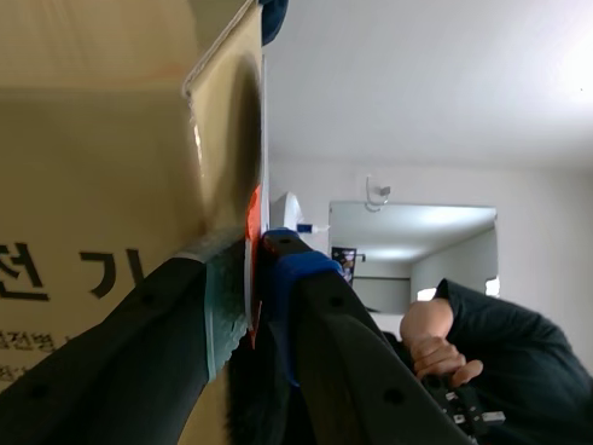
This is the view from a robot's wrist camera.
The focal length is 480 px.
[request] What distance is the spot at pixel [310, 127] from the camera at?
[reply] 211.6 cm or so.
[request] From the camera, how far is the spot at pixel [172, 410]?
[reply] About 8.3 cm from the camera.
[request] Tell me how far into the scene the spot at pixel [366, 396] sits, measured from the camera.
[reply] The spot at pixel [366, 396] sits about 6.5 cm away.
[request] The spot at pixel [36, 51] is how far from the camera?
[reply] Estimated at 11.2 cm.
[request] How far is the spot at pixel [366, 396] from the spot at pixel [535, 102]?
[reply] approx 194.0 cm
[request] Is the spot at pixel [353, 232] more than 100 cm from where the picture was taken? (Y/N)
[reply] Y
